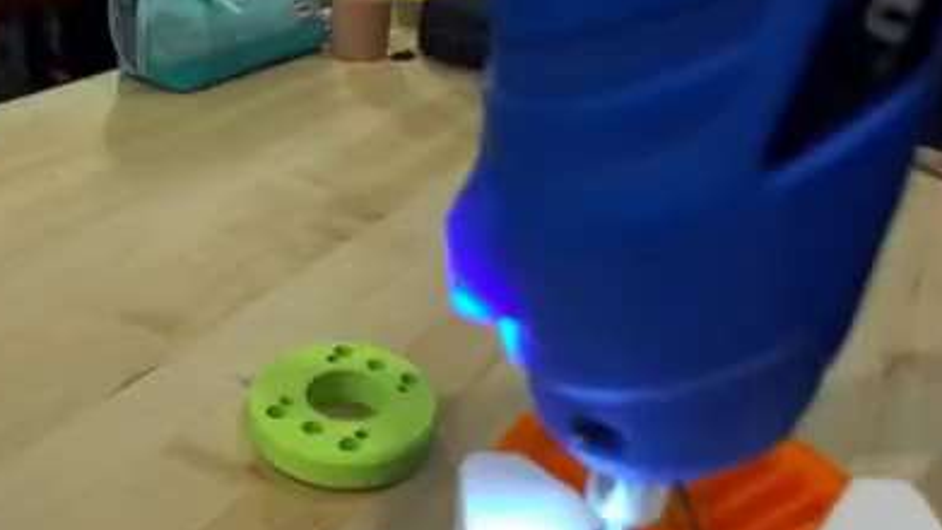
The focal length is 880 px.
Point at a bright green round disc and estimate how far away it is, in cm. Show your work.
Position in the image: (340, 398)
Edge pixels: (249, 415), (434, 415)
Size in pixels = 434 - 249 = 185 px
Physical size ≈ 8.4 cm
Depth = focal length · physical size / size in pixels = 880 · 8.4 / 185 = 40.0 cm
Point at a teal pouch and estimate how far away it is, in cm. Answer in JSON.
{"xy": [213, 8], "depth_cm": 72.8}
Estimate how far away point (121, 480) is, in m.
0.375
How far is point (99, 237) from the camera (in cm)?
53.2
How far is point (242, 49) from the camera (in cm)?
76.3
